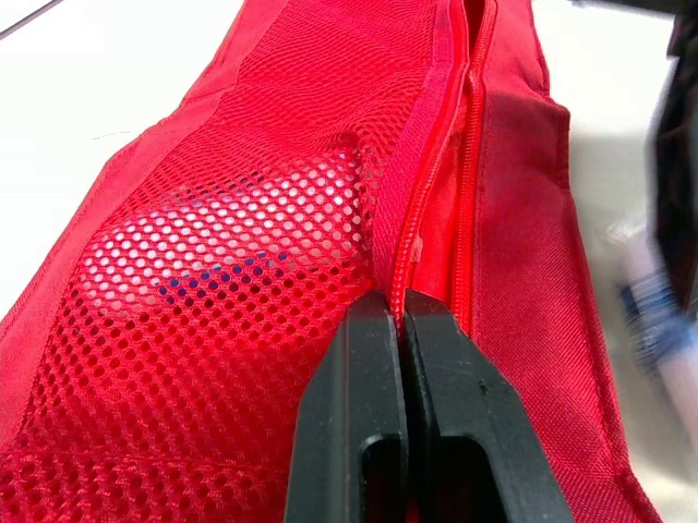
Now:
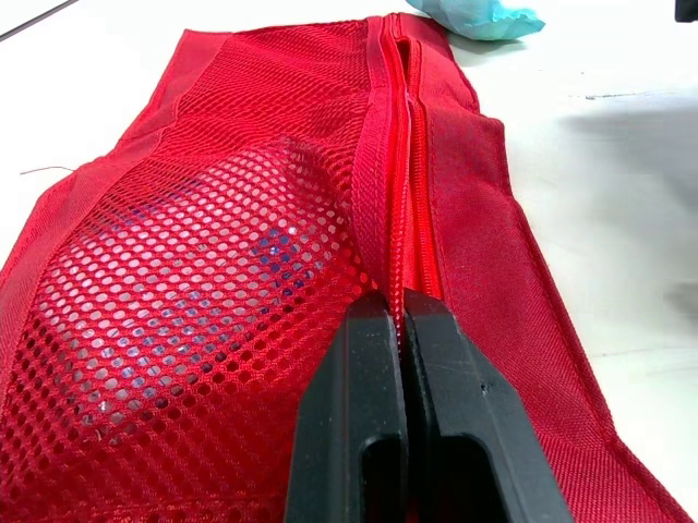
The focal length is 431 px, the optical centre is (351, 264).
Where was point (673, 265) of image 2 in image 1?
out of view
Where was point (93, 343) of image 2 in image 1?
[232, 241]
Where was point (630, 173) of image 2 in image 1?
out of view
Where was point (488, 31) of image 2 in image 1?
out of view
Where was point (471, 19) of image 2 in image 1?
out of view
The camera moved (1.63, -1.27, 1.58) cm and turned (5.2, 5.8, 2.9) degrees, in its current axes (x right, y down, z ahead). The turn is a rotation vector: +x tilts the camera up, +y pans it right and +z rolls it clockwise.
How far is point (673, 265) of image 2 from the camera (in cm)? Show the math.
Same point in image 1: out of view, so can't triangulate
Estimated depth ≈ 13.6 cm
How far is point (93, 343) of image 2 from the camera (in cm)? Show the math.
Same point in image 1: (232, 241)
Lens distortion: small
Without the rotation = (232, 241) rotated by (-5.2, -5.8, -2.9) degrees = (183, 287)
Disparity in x = 183 - 93 = 90 px
Pixels from centre = 183 - 351 = -168 px
Depth = (focal length × move right - pixels from centre × move ahead) / disparity = (431 × 1.63 - (-168) × 1.58) / 90 = (702.53 - (-265.44)) / 90 = 967.97 / 90 = 10.8 cm
